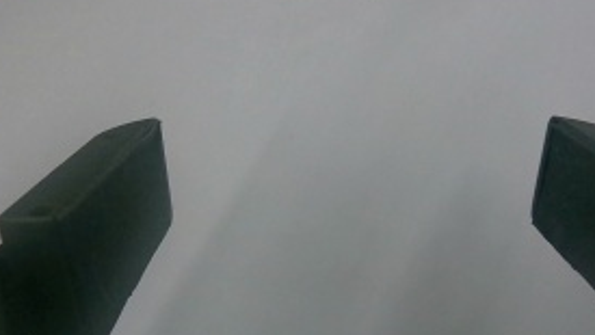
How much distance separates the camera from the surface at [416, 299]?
14.7 centimeters

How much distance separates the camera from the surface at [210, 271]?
17.4 centimeters

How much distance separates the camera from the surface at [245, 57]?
22.5 centimeters

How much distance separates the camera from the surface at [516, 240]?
14.6 centimeters

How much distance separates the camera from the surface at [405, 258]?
15.4 centimeters

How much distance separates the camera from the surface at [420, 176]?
16.7 centimeters

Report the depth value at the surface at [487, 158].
16.2 centimeters

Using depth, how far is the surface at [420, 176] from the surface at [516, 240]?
3.8 centimeters

